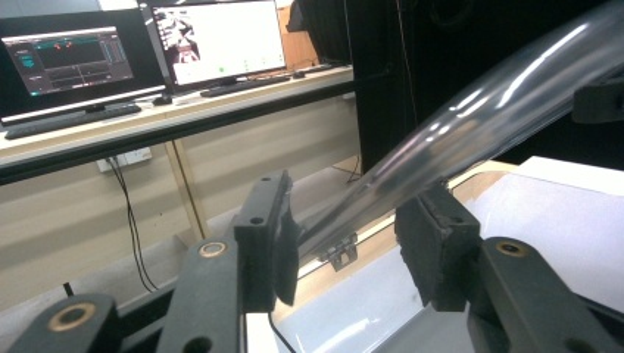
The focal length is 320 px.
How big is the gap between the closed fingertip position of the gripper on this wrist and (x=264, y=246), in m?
0.044

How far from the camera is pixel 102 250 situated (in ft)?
3.795

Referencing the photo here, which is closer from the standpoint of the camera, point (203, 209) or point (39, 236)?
point (39, 236)

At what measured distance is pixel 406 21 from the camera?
123.8 cm

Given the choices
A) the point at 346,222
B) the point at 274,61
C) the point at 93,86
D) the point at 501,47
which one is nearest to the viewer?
the point at 346,222

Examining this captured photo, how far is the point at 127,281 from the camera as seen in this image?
4.807ft

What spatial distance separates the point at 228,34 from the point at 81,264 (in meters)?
1.156

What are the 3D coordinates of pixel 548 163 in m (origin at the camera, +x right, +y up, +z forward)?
(0.352, 0.019, 0.474)

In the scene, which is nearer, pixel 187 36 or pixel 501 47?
pixel 501 47

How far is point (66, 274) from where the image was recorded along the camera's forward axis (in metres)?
1.113

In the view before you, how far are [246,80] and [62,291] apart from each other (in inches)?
51.02

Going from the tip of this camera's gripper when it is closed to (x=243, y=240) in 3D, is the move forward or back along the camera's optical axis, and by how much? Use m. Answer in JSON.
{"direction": "back", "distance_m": 0.037}

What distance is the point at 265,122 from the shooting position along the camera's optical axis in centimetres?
145.1

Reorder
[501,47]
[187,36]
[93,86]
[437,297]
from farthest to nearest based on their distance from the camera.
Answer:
[187,36] → [93,86] → [501,47] → [437,297]

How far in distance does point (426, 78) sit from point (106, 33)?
133.7 cm

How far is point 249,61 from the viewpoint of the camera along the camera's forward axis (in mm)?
1623

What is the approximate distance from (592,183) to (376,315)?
0.356m

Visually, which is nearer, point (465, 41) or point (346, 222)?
point (346, 222)

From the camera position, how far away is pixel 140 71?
4.552 ft

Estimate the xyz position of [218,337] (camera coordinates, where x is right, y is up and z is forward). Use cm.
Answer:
(-1.4, -2.4, 4.8)

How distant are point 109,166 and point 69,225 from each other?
9.39 inches

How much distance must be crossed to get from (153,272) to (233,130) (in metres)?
0.746

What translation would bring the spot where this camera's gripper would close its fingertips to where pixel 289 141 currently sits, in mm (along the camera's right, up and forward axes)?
(-123, 177, 1437)

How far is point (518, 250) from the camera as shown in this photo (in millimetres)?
66

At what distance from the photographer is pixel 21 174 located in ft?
2.338

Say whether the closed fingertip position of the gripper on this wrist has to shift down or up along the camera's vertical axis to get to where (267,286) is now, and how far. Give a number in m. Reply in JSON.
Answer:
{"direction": "down", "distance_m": 0.019}

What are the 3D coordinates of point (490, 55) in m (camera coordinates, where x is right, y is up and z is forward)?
(0.653, 0.447, 1.163)
